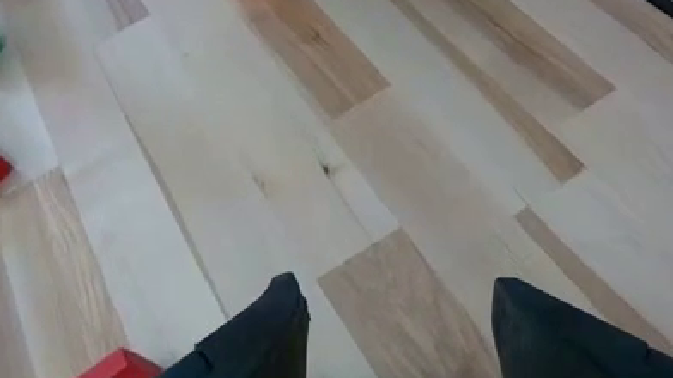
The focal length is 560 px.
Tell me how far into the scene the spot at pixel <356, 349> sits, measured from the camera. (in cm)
about 23.3 cm
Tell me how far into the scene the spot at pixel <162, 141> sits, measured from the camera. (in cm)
about 31.3 cm
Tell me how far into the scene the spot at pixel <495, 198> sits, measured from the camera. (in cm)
about 25.8 cm
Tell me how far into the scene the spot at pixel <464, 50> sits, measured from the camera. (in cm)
about 30.8 cm
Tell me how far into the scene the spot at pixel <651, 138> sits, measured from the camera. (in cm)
about 25.9 cm
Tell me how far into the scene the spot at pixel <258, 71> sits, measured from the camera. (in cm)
about 32.8 cm
